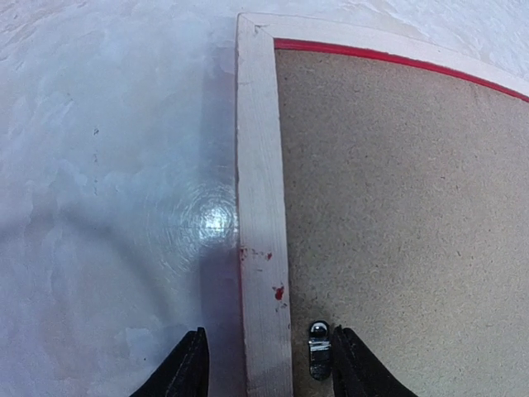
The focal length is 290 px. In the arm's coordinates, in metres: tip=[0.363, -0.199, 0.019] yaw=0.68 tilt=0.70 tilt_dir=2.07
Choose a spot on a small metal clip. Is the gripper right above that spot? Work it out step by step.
Small metal clip: pixel (319, 351)
Going straight down, the gripper lands at: (268, 343)
Offset right in the image ~ 0.019 m
Offset up in the image ~ -0.005 m
Image right, in the arm's axes = (cos(yaw), sin(yaw)) = (cos(0.68), sin(0.68)) = (0.778, 0.629)
Image up, in the arm's axes = (-sin(yaw), cos(yaw)) = (-0.629, 0.778)
Move = offset right * image right + offset up * image up = 0.019 * (0.778, 0.629) + (-0.005) * (-0.629, 0.778) = (0.018, 0.008) m
Goal = tip + move = (0.363, -0.199) + (0.018, 0.008) = (0.381, -0.191) m
Length of the move = sqrt(0.018**2 + 0.008**2) = 0.01970 m
Lined up (within 0.02 m)? 0.01970 < 0.02, so yes
